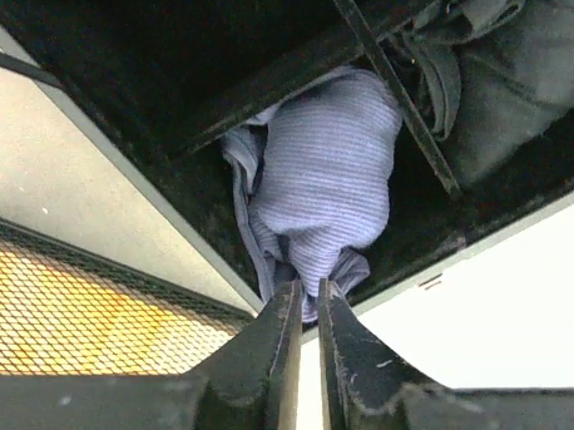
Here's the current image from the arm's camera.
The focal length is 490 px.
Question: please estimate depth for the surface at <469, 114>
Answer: ~7.3 in

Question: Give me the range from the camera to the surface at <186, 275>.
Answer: ~11.1 in

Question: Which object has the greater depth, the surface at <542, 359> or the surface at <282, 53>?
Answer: The surface at <542, 359>

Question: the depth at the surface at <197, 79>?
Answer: ~8.9 in

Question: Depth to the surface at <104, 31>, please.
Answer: ~7.6 in

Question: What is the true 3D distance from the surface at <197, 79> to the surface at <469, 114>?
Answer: ~4.7 in

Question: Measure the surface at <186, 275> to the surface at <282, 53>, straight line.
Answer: ~5.3 in

